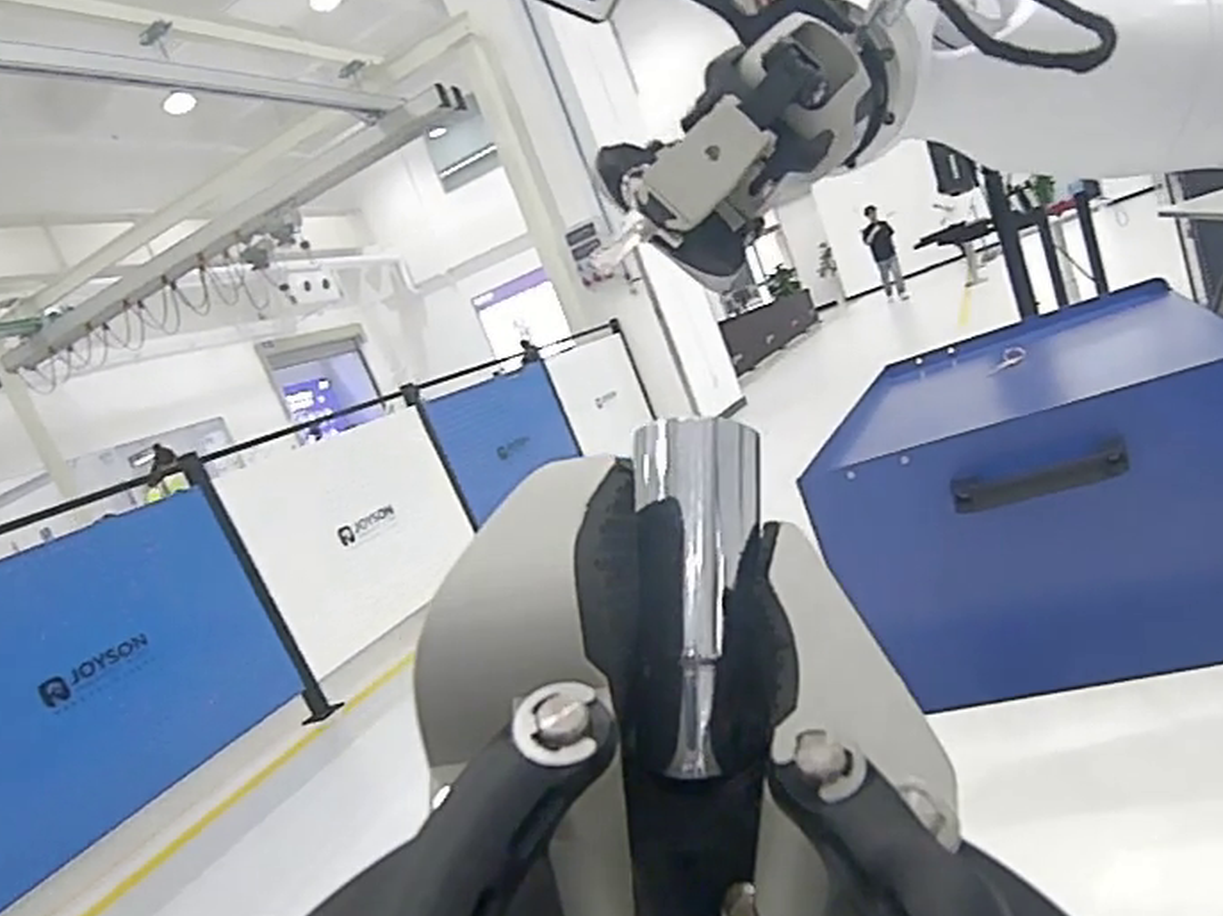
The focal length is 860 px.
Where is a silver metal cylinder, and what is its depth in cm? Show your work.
Location: (699, 464)
Edges: (696, 417), (696, 779)
Size in pixels = 779 - 417 = 362 px
Physical size ≈ 5.1 cm
Distance = focal length · physical size / size in pixels = 860 · 5.1 / 362 = 12.1 cm
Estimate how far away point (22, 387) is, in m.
5.545
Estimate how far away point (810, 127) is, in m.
0.291
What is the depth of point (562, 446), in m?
5.693
